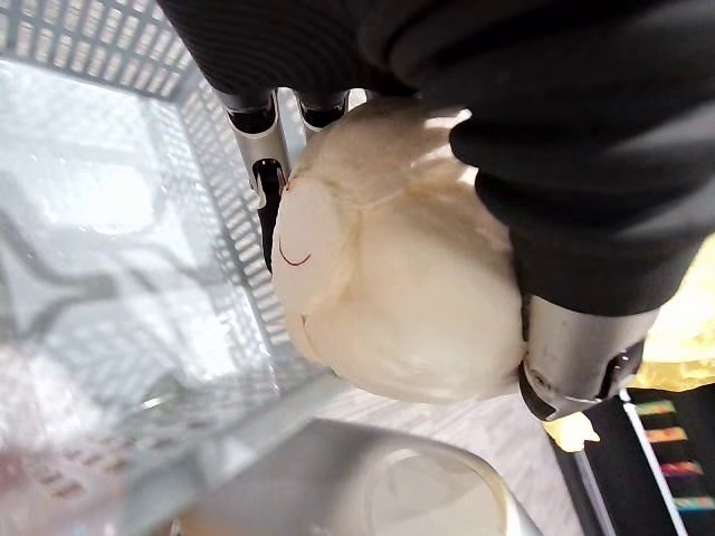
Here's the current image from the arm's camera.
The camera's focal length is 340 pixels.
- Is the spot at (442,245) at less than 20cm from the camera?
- Yes.
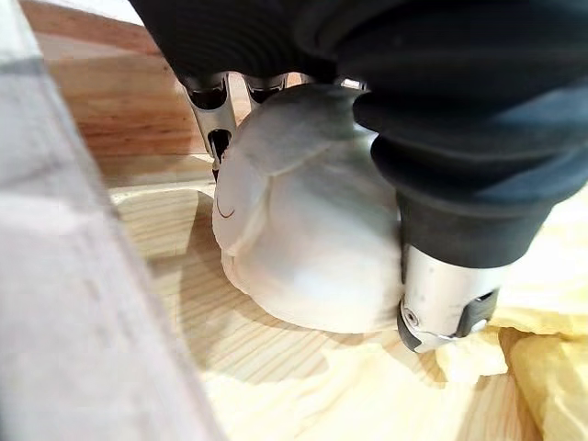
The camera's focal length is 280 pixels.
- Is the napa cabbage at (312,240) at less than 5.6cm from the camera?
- No.
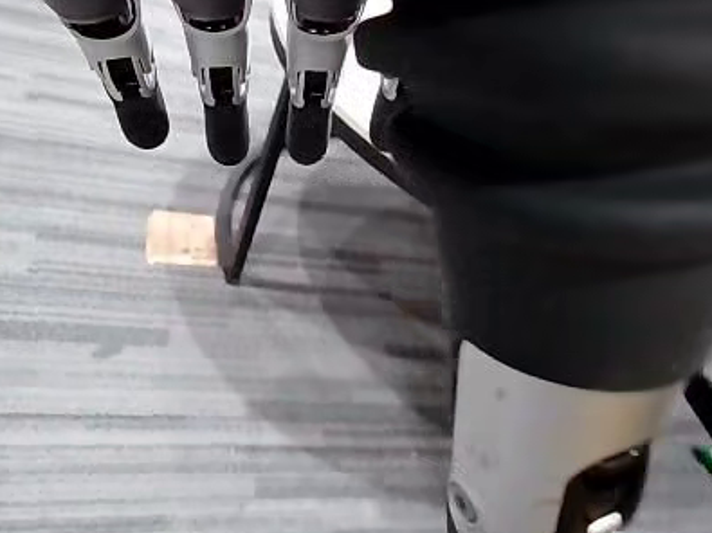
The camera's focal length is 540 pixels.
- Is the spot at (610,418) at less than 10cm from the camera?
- Yes.
